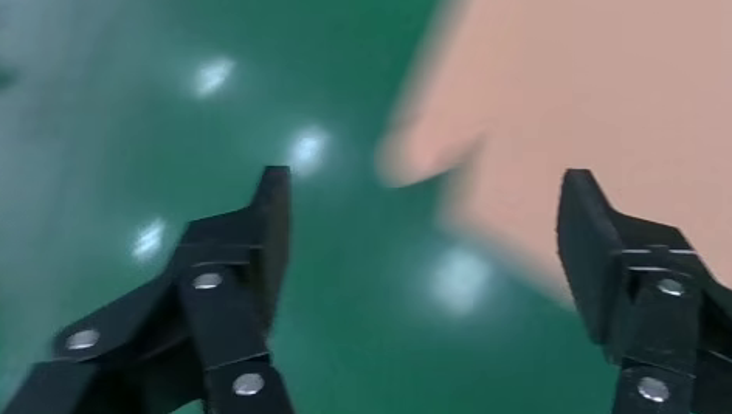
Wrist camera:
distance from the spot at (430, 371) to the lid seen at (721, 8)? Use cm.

28.5 cm

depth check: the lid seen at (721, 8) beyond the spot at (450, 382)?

No

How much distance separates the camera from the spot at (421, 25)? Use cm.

48.8 cm

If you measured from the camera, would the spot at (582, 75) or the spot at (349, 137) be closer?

The spot at (582, 75)

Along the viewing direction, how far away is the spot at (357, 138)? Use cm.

52.6 cm

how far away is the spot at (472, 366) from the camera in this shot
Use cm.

43.7 cm

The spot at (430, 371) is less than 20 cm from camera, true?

No

